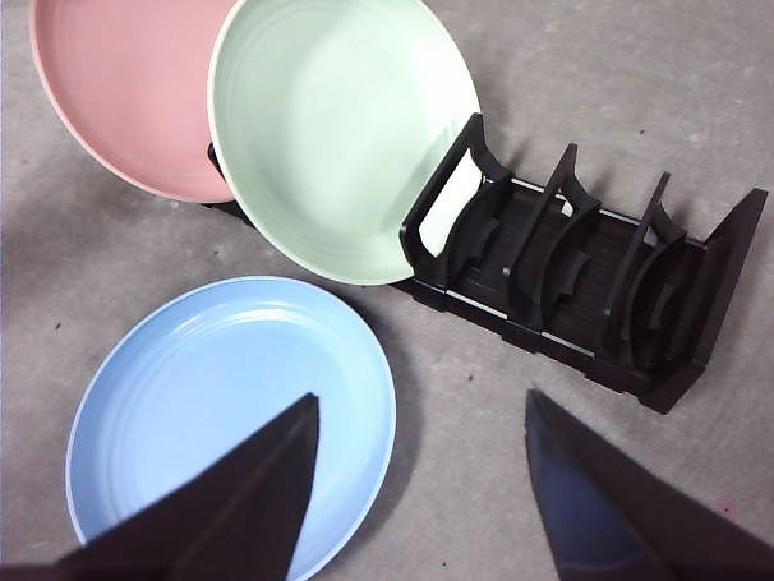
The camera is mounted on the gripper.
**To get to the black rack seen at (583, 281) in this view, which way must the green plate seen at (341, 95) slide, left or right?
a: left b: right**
b: right

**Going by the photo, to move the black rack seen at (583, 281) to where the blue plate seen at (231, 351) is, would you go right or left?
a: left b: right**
a: left

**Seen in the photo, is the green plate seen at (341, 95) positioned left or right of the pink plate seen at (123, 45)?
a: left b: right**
b: right

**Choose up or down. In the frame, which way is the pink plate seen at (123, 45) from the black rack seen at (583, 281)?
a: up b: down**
a: up

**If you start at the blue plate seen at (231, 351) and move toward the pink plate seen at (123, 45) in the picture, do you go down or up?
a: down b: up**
b: up

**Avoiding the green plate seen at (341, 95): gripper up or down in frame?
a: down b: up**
a: down

